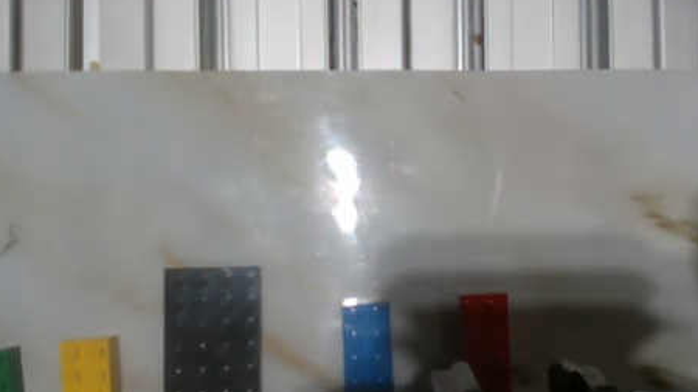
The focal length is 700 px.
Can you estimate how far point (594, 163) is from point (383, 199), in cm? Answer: Approx. 7.6 cm.
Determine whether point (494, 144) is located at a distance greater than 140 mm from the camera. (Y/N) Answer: Y.
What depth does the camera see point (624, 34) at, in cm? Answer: Approx. 25.0 cm.
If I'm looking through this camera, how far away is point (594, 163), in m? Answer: Approx. 0.246 m.
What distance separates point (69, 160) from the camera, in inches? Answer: Approx. 9.8 in.
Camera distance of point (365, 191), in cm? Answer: Approx. 24.6 cm.
